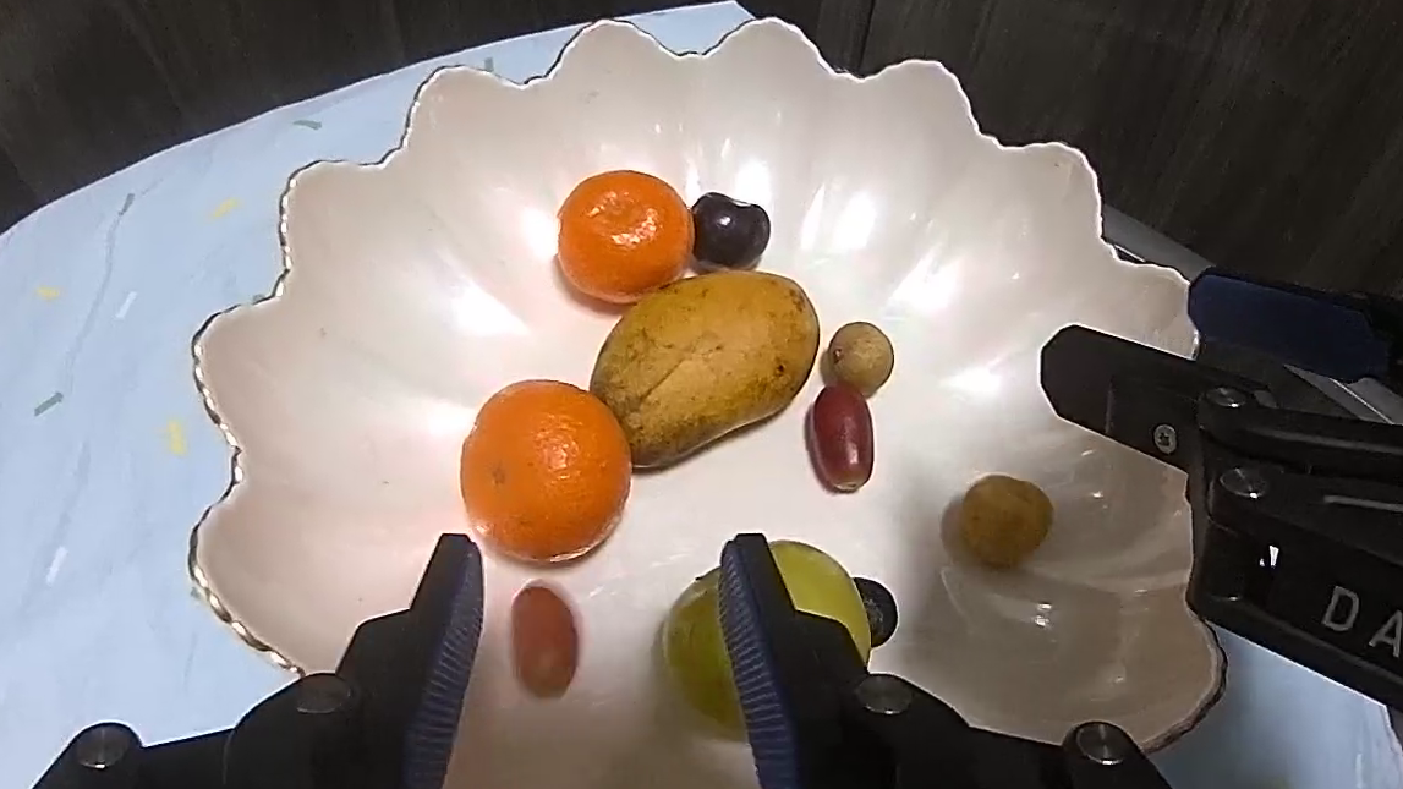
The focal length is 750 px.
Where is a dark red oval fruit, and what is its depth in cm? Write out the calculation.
Location: (837, 422)
Edges: (840, 384), (840, 491)
Size in the image = 491 − 384 = 107 px
Actual size ≈ 3.1 cm
Depth = focal length × actual size / size in the image = 750 × 3.1 / 107 = 21.7 cm
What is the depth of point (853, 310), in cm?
25.6
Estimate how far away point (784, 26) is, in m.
0.25
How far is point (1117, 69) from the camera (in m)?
0.31
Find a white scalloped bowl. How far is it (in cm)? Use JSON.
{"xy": [422, 296], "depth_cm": 24.0}
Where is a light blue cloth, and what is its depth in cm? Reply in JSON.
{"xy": [21, 467], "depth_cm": 22.1}
